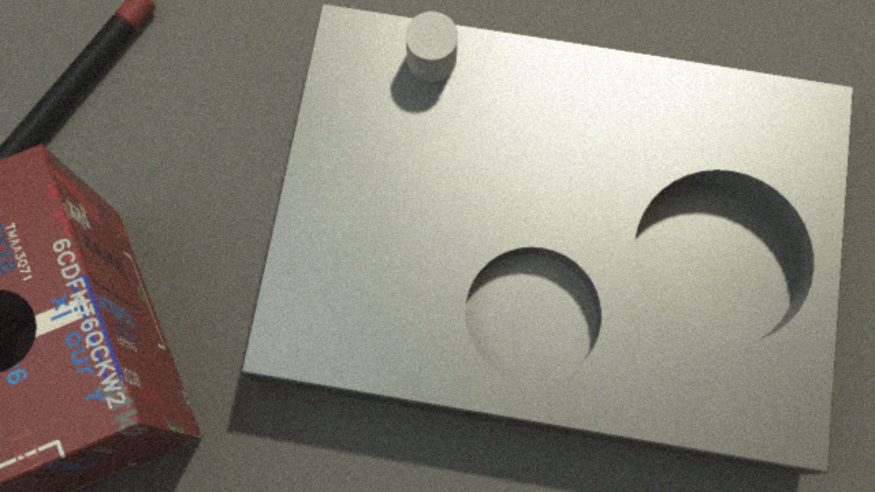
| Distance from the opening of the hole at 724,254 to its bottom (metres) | 0.013 meters |
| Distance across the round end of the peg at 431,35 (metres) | 0.014 meters |
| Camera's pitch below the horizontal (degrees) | 76° |
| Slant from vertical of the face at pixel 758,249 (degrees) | 90° |
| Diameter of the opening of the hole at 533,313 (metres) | 0.037 meters |
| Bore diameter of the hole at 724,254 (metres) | 0.049 meters |
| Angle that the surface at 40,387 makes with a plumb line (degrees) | 90° |
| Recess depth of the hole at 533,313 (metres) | 0.008 meters |
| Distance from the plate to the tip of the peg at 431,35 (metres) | 0.015 meters |
